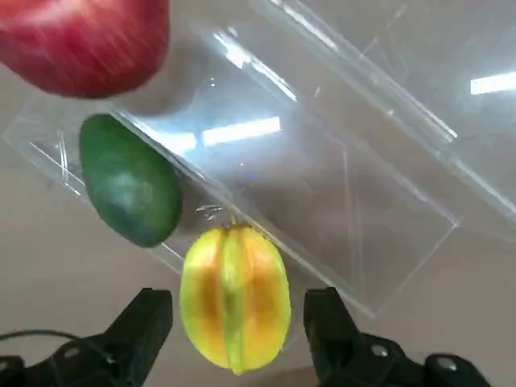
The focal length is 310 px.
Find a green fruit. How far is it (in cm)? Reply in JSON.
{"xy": [133, 189], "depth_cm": 19.1}
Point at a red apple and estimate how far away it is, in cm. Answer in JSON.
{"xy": [85, 48], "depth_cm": 11.4}
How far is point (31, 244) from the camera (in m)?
0.284
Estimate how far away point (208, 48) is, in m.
0.259
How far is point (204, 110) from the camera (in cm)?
26.6
